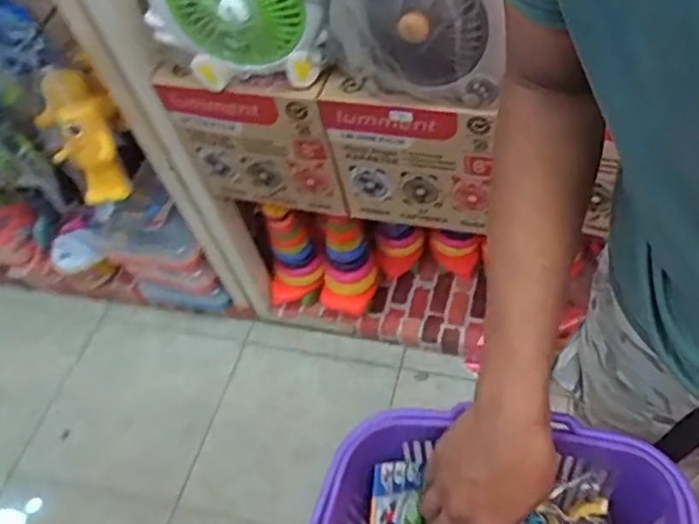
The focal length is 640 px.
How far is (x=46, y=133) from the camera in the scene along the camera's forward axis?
121.2cm

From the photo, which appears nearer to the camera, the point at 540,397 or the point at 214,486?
the point at 540,397

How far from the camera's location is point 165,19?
0.94 metres

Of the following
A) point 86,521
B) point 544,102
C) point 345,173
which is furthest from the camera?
point 86,521

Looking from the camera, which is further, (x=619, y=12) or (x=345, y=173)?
(x=345, y=173)

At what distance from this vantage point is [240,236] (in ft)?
4.50

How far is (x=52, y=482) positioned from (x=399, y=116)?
1.13m

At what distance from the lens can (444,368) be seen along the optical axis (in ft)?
4.96

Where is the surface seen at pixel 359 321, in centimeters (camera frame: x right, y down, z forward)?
(3.1, 14.4, 156.1)

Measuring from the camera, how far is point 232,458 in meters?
1.49

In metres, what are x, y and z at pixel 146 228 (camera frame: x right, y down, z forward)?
(-0.431, -0.075, 1.468)

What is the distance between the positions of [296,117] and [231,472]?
0.85m

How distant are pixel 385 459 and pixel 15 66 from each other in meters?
1.03

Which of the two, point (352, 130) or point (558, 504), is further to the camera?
point (352, 130)

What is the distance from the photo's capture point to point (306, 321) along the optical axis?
1.62 metres

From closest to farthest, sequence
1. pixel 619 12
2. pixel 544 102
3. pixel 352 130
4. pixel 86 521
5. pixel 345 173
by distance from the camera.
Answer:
pixel 619 12, pixel 544 102, pixel 352 130, pixel 345 173, pixel 86 521

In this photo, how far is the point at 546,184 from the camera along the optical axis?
1.456 feet

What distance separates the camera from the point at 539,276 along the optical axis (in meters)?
0.45

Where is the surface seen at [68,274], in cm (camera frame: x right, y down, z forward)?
(-65.9, 2.7, 164.6)

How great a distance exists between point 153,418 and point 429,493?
118.3 cm

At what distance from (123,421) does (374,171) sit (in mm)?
920

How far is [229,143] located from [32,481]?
0.92 meters

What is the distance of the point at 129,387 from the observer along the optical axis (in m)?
1.63
